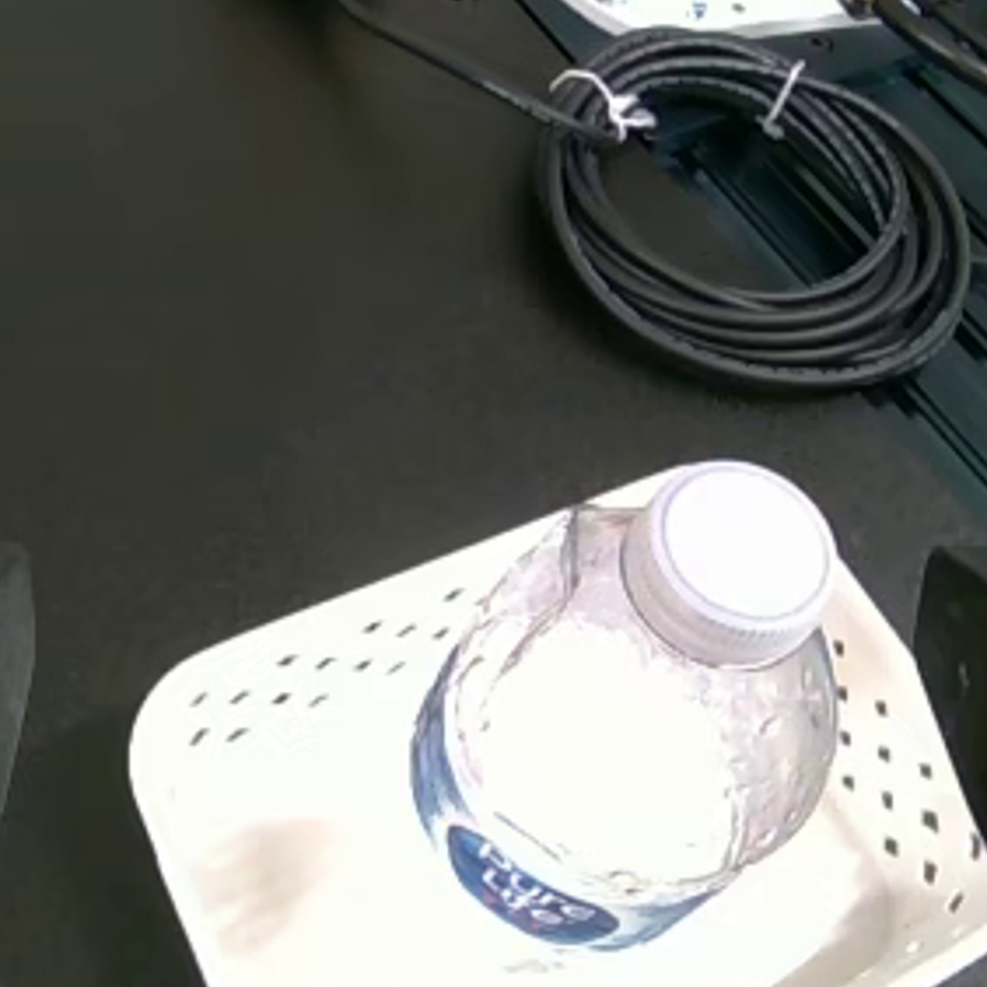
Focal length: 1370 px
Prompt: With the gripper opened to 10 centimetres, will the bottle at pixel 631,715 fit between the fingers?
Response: Yes

